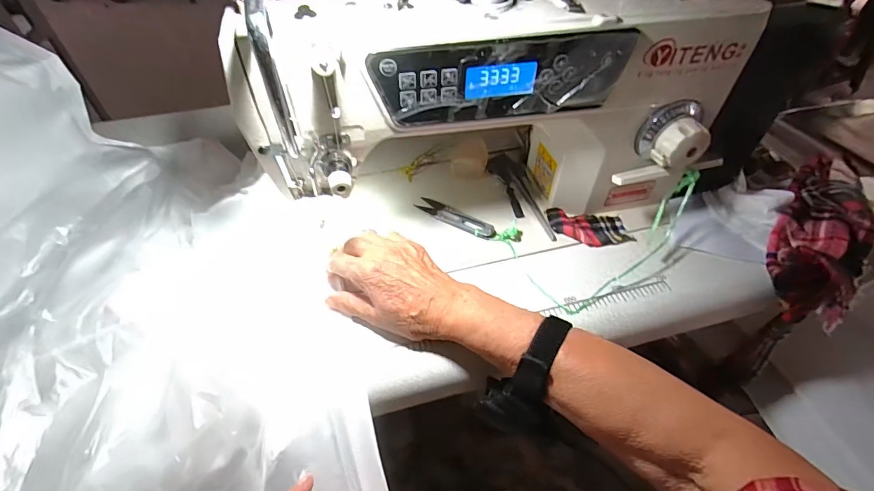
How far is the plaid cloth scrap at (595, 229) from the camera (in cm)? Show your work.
Edge pixels: (550, 226), (635, 238)
Actual size ≈ 9.4 cm
Size in the image = √((635 − 550)² + (238 − 226)²) = 86 px
Focal length ≈ 410 px
Distance = focal length × actual size ÷ size in the image = 410 × 9.4 ÷ 86 = 44.8 cm
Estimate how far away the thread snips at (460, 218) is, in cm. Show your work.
Edge pixels: (421, 200), (496, 233)
Actual size ≈ 9.2 cm
Size in the image = √((496 − 421)² + (233 − 200)²) = 82 px
Distance = focal length × actual size ÷ size in the image = 410 × 9.2 ÷ 82 = 46.0 cm
